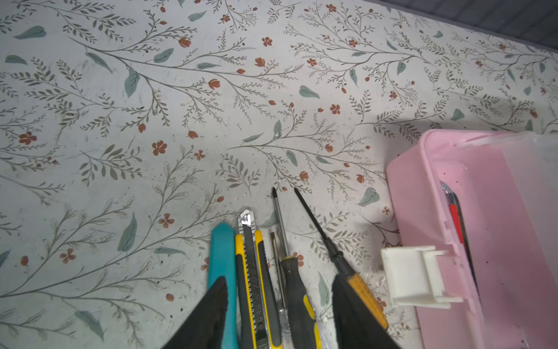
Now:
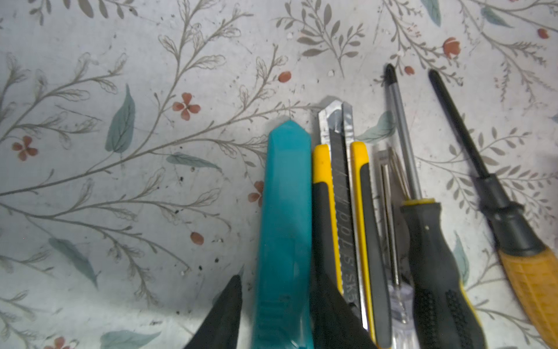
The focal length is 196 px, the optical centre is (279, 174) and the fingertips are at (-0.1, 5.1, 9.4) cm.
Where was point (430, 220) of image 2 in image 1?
[290, 267]
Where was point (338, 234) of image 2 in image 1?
[249, 283]
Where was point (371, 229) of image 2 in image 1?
[266, 277]
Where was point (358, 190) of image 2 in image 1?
[258, 256]
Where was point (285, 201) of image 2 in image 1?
[220, 267]
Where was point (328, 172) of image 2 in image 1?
[242, 249]
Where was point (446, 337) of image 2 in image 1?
[296, 327]
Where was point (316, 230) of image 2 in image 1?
[238, 282]
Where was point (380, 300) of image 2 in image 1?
[273, 318]
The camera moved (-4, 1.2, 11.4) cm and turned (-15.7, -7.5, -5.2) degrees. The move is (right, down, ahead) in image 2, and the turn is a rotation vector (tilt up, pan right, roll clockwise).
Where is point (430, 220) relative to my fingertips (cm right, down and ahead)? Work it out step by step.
Match in image 1: (290, 267)
Lens distortion: small
Corrected for the turn = (290, 267) rotated by (15.7, 7.5, 5.2) degrees = (309, 210)
Parallax in x = 309 - 430 = -121 px
Pixels from centre = 309 - 279 = 30 px
Depth = (focal length * move right - pixels from centre * move ahead) / parallax = (196 * (-4) - 30 * 11.4) / (-121) = (-784 - 342) / (-121) = -1126 / (-121) = 9.3 cm
Right of the camera ≈ 7.2 cm
Down from the camera ≈ 2.0 cm
From the fingertips = (right, down, depth) - fingertips = (7.2, 2.0, 9.3) - (-0.1, 5.1, 9.4) = (7.3, -3.1, -0.1) cm
Between the fingers? no
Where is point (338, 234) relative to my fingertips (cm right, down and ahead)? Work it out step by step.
Match in image 1: (249, 283)
Lens distortion: small
Corrected for the turn = (249, 283) rotated by (15.7, 7.5, 5.2) degrees = (270, 218)
Parallax in x = 270 - 338 = -68 px
Pixels from centre = 270 - 279 = -9 px
Depth = (focal length * move right - pixels from centre * move ahead) / parallax = (196 * (-4) - (-9) * 11.4) / (-68) = (-784 - (-102.6)) / (-68) = -681.4 / (-68) = 10.0 cm
Right of the camera ≈ 3.0 cm
Down from the camera ≈ 2.9 cm
From the fingertips = (right, down, depth) - fingertips = (3.0, 2.9, 10.0) - (-0.1, 5.1, 9.4) = (3.1, -2.2, 0.6) cm
Between the fingers? maybe
